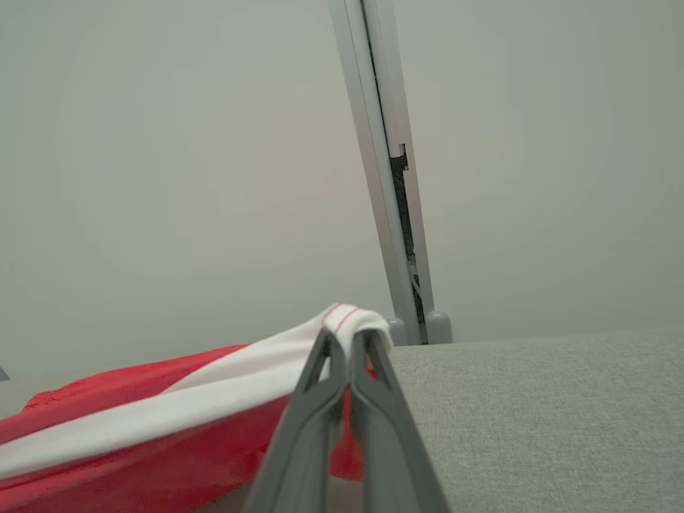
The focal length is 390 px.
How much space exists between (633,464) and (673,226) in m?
0.344

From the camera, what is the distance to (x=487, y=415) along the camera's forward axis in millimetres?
252

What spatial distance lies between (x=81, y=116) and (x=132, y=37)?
0.130 meters

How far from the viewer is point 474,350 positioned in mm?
329

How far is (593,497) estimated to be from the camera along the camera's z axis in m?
0.183

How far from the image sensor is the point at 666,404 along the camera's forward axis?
0.746ft

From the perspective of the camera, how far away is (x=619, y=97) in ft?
1.189

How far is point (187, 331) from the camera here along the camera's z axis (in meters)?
0.628

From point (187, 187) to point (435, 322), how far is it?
0.383m

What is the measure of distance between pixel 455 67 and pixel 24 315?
0.813 meters

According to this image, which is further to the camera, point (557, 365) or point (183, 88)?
point (183, 88)

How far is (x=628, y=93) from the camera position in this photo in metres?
0.359

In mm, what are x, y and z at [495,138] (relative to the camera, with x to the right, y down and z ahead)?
(163, -125, 407)

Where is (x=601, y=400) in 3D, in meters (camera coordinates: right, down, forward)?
(0.169, 0.094, 0.241)

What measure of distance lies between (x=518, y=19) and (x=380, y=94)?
139 millimetres

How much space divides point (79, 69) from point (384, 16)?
35.3 centimetres

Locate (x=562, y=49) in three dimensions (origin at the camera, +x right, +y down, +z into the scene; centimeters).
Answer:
(20.3, -19.1, 34.8)

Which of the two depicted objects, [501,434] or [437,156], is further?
[437,156]

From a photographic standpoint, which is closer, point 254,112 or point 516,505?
point 516,505

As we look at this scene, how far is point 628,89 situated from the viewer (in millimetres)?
356

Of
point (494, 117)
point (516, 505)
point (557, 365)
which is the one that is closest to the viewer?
point (516, 505)

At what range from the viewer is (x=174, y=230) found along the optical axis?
21.04 inches

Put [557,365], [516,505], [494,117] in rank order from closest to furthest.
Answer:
1. [516,505]
2. [557,365]
3. [494,117]
